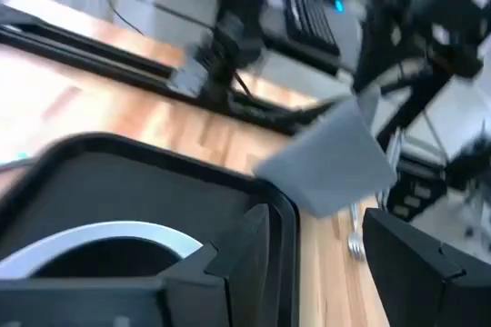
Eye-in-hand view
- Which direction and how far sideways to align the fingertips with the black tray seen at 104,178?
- About 26.1cm to the left, I think.
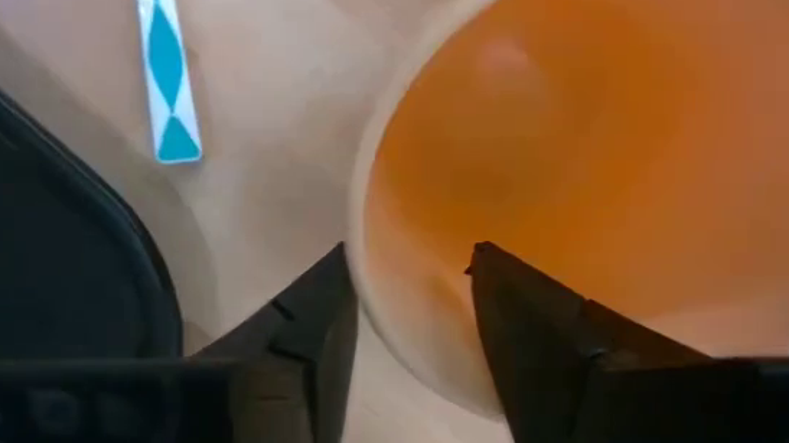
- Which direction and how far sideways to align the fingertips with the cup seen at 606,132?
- About 6.1cm to the right, I think.
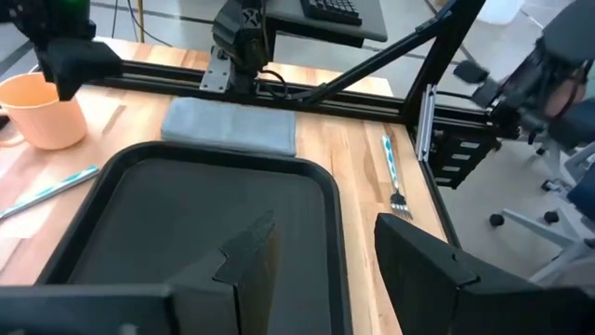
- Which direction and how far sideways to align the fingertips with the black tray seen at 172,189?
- About 20.4cm to the left, I think.
